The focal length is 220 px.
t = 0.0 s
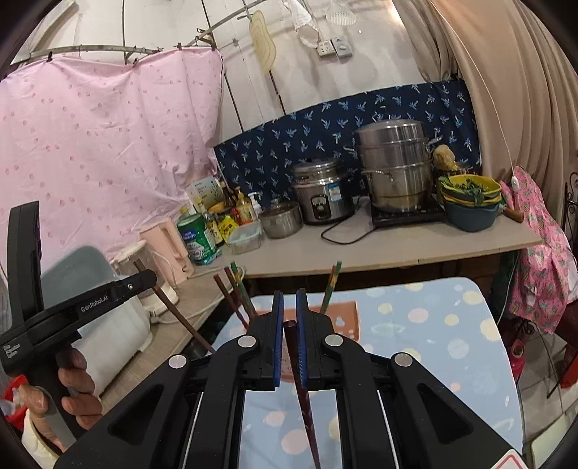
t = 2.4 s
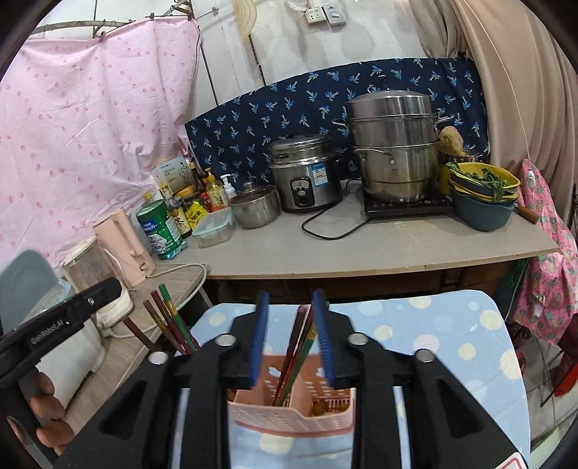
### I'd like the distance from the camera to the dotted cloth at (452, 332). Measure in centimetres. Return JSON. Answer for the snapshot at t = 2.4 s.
{"value_cm": 29.6}

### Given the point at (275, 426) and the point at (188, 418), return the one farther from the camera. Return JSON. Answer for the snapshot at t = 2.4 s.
{"value": "point at (275, 426)"}

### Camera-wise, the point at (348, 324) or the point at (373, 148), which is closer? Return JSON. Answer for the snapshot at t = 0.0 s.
{"value": "point at (348, 324)"}

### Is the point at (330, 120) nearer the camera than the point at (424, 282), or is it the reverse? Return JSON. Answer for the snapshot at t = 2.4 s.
{"value": "point at (424, 282)"}

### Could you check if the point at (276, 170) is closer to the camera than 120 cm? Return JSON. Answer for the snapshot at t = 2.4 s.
{"value": true}

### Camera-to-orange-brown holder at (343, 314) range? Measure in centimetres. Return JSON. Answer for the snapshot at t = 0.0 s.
{"value_cm": 35.0}

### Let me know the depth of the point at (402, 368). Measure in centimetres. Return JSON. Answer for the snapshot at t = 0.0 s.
{"value_cm": 6.0}

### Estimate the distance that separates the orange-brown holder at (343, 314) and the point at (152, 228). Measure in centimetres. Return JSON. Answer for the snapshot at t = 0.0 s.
{"value_cm": 68.8}

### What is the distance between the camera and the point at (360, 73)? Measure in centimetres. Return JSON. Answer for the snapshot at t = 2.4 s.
{"value_cm": 68.0}

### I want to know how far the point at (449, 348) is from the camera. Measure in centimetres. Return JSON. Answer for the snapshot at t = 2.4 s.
{"value_cm": 27.2}

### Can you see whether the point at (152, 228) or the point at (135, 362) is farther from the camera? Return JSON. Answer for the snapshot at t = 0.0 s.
{"value": "point at (152, 228)"}

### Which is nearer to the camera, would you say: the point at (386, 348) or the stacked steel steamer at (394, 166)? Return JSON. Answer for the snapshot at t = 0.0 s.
{"value": "point at (386, 348)"}

